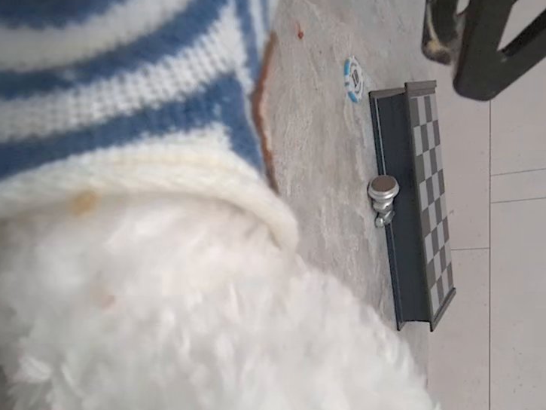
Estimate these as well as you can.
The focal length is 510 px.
Q: What's the camera's distance to point (432, 333) (millimeters)? Leave out the unit.
A: 719
Q: In three-dimensional space, how far apart are point (510, 141) and point (513, 407) (millimeters)? Leave out the unit.
A: 335
Q: What's the range from the camera to point (504, 299) (millimeters)? Leave out the unit.
A: 690
Q: Compute the depth of point (227, 261) in camera coordinates. [millimeters] Leave out the unit.
A: 104
Q: I wonder if point (348, 79) is further away from the camera than point (510, 141).
A: no
Q: If I'm looking through this camera, how far away is point (513, 407) (millimeters)? Leave out the unit.
A: 648
